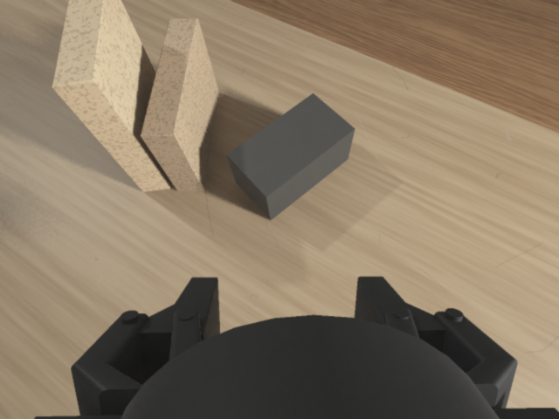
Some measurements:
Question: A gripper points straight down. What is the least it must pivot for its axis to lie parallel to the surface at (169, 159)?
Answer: 0°

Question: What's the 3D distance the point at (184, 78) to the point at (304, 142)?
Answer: 8.7 centimeters

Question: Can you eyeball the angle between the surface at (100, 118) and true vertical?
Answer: 0°

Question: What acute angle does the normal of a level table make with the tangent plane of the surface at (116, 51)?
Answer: 0°

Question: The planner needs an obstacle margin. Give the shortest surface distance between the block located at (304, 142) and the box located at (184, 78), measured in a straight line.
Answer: 2.4 centimeters

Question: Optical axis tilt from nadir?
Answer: 24°

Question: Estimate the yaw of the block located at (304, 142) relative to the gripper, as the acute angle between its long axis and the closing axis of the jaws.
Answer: 39°

